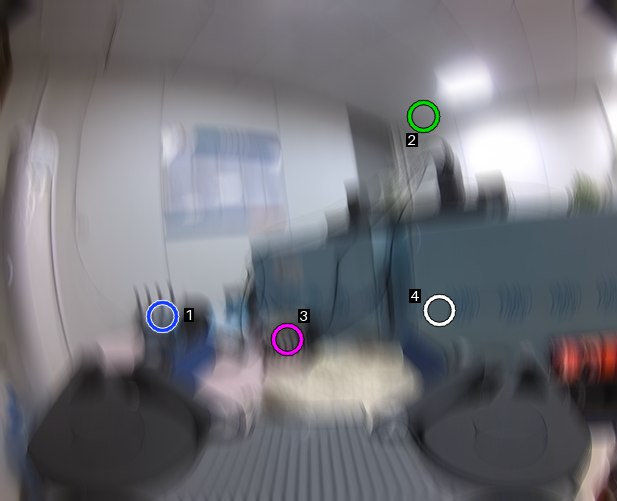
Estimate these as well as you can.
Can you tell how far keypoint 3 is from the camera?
approx. 62cm
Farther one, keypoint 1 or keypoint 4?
keypoint 1
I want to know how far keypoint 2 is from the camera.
approx. 345cm
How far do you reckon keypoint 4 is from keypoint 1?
approx. 81cm
